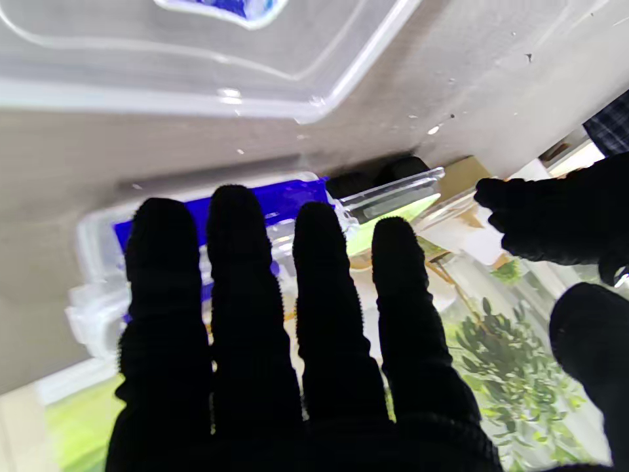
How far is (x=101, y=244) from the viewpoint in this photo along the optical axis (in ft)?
0.754

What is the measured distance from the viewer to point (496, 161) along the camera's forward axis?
759 millimetres

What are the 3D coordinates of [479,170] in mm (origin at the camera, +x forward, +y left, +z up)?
(565, -264, 104)

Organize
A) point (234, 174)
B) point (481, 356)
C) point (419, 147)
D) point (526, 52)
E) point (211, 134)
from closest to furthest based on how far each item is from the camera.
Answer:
point (211, 134) → point (234, 174) → point (526, 52) → point (419, 147) → point (481, 356)

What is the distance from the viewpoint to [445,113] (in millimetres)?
380

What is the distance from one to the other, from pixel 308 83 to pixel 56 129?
0.438 feet

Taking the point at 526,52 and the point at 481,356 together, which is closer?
the point at 526,52

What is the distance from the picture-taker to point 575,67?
1.553ft

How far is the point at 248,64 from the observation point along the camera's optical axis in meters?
0.181

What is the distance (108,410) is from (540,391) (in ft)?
2.573

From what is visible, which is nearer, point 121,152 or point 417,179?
point 121,152

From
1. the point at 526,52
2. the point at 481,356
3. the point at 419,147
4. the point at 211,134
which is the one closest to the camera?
the point at 211,134

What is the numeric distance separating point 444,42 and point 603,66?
0.487 m

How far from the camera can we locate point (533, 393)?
714 mm

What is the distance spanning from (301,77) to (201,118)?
0.062 m

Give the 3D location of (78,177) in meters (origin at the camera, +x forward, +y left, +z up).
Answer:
(0.192, 0.125, 0.031)

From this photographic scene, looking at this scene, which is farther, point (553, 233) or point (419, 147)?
point (419, 147)

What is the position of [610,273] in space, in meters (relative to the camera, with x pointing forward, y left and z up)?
(0.285, -0.243, -0.031)

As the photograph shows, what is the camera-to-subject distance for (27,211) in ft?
0.637

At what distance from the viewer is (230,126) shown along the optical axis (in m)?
0.218

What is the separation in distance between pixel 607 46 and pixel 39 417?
2.954 feet

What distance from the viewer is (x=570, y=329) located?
0.093 metres
